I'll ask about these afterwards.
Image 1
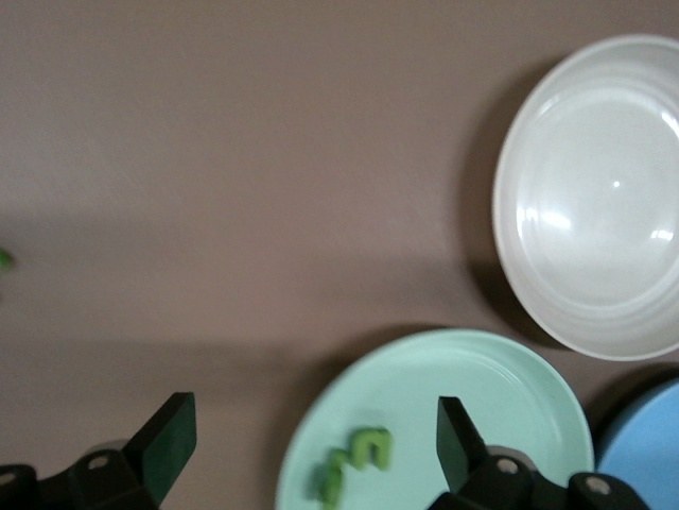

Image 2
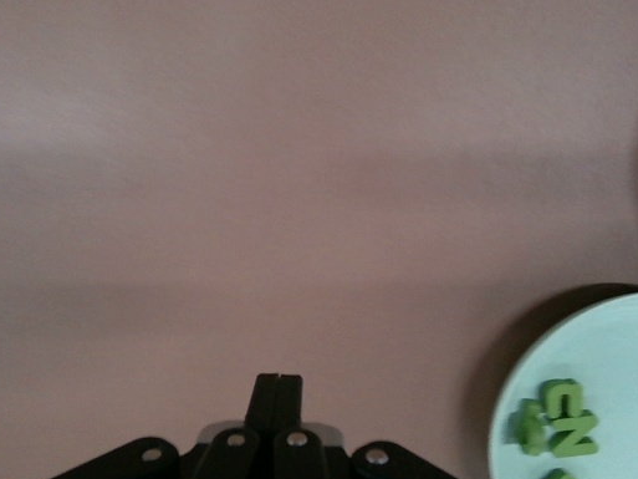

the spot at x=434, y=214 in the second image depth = 30.0 cm
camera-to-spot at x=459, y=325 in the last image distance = 31.5 cm
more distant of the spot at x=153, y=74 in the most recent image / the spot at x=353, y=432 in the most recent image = The spot at x=353, y=432 in the most recent image
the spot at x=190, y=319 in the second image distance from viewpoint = 30.5 cm
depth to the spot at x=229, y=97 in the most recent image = 28.1 cm
